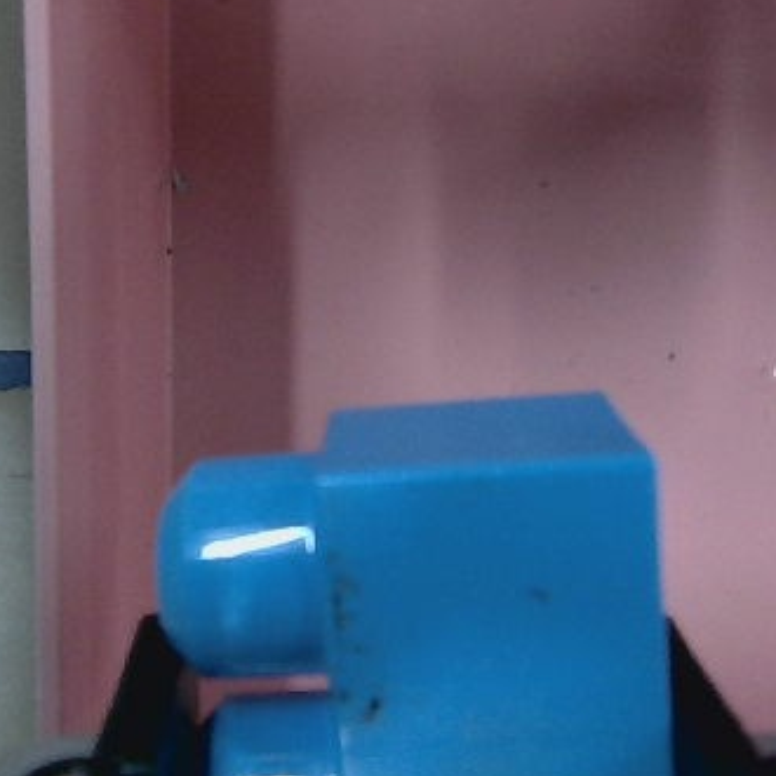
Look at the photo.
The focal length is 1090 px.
Move the jaws to point at the blue block at <455, 563>: how far each way (centimetres)? Round it.
=> Right 0 centimetres, up 3 centimetres
